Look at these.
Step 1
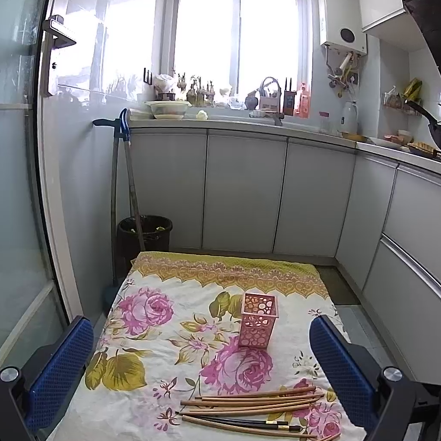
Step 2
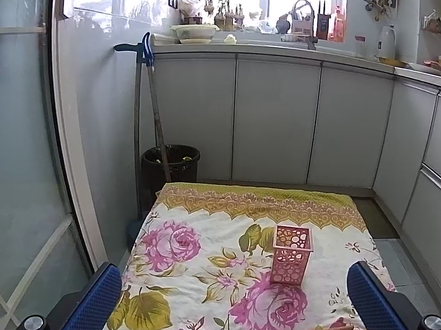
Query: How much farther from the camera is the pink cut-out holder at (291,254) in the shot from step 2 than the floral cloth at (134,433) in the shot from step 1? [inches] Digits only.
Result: 6.5
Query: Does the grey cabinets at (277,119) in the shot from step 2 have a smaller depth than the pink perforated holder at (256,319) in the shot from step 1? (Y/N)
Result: N
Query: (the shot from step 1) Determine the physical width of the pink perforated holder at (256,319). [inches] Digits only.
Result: 2.8
